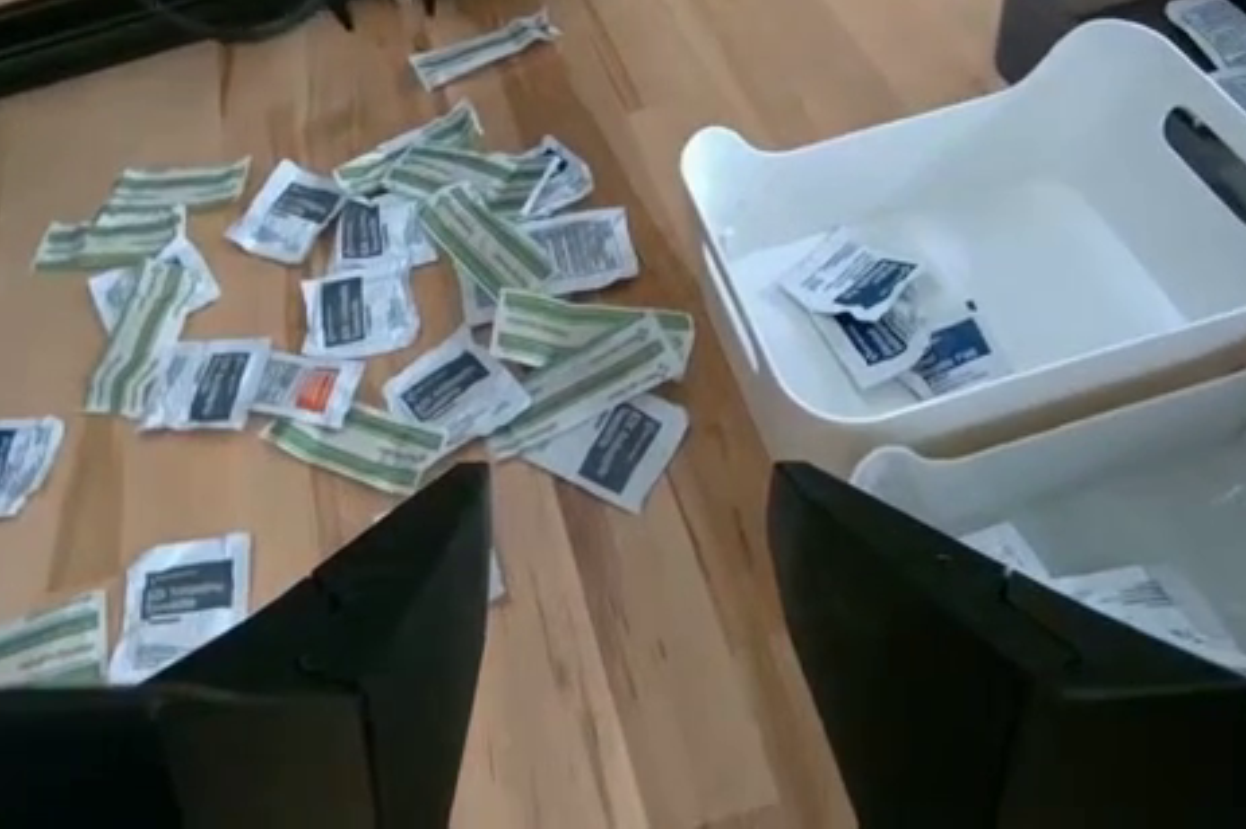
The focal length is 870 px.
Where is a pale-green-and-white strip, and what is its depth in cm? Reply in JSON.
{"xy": [378, 450], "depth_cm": 36.5}
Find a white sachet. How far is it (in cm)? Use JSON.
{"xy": [9, 450], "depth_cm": 39.4}
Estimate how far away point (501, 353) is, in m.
0.38
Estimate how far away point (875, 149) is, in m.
0.36
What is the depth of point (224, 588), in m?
0.34
